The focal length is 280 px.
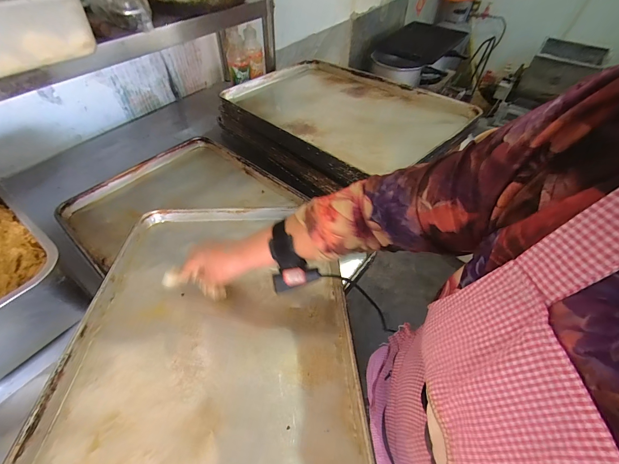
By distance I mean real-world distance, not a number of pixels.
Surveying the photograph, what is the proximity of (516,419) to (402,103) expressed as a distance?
808mm

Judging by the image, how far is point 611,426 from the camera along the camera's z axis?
15.0cm

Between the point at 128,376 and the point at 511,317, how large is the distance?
45.8cm

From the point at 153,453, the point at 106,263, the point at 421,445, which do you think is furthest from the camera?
the point at 106,263

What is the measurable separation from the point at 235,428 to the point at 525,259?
367mm

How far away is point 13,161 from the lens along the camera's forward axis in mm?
759

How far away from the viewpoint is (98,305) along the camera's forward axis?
43.9 cm

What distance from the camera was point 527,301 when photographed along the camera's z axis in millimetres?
188

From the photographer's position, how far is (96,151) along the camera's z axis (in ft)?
2.592

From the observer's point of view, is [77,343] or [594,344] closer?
[594,344]

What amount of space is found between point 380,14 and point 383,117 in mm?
1884

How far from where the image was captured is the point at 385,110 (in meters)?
0.795

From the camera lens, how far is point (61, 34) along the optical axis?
460 millimetres

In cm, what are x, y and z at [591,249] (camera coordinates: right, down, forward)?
(16.0, 1.0, 16.5)

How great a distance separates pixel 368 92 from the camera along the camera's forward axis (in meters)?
0.873

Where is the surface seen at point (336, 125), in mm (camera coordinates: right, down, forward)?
(68, -274, 732)

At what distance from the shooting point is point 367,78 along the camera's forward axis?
899 mm

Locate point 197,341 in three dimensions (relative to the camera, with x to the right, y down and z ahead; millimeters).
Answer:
(-173, 168, 428)

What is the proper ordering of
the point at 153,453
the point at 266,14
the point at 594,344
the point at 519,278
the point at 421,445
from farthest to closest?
1. the point at 266,14
2. the point at 153,453
3. the point at 421,445
4. the point at 519,278
5. the point at 594,344

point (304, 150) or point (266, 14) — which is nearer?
point (304, 150)

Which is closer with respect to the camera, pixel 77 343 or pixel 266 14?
pixel 77 343

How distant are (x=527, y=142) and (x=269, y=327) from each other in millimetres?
401

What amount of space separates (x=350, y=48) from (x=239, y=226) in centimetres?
161.1
